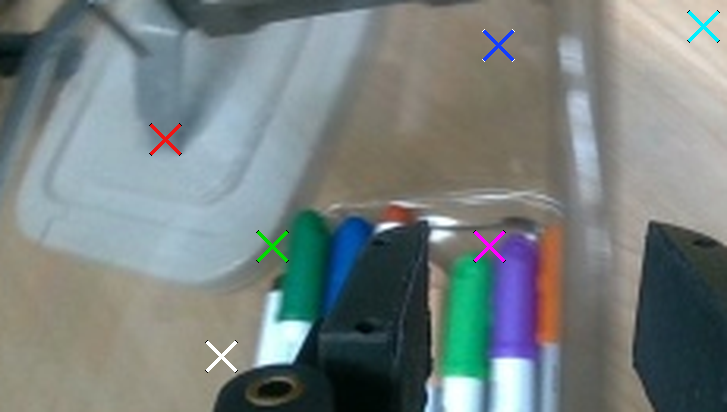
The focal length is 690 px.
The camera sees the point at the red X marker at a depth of 35.6 centimetres.
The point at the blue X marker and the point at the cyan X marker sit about 12.1 centimetres from each other.
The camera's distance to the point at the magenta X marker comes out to 26.8 centimetres.
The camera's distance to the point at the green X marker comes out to 30.6 centimetres.
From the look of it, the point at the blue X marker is 20.8 centimetres from the camera.
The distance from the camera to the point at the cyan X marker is 27.1 centimetres.
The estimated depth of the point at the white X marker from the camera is 30.1 centimetres.
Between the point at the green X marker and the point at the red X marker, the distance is 9.1 centimetres.
